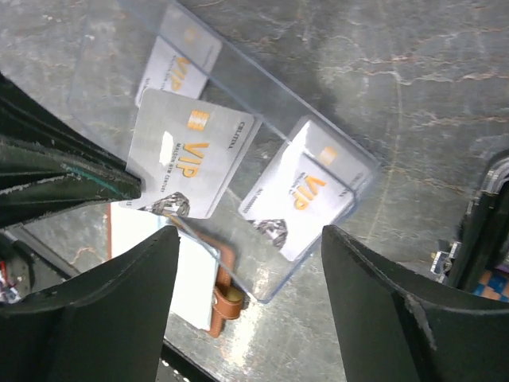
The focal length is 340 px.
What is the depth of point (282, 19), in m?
0.21
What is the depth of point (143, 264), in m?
0.10
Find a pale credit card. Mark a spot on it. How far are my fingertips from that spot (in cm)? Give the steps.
Where the fingertips would meet: pixel (250, 232), depth: about 14.9 cm
Pale credit card: pixel (192, 137), depth: about 17.3 cm
Forward = object depth - fingertip depth = 17.3 - 14.9 = 2.4 cm
Right of the fingertips: about -2.9 cm
Down from the fingertips: about -4.5 cm
Total distance = sqrt(forward^2 + right^2 + down^2) = sqrt(2.4^2 + (-2.9)^2 + (-4.5)^2) = 5.9 cm
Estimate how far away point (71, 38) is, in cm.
31.7
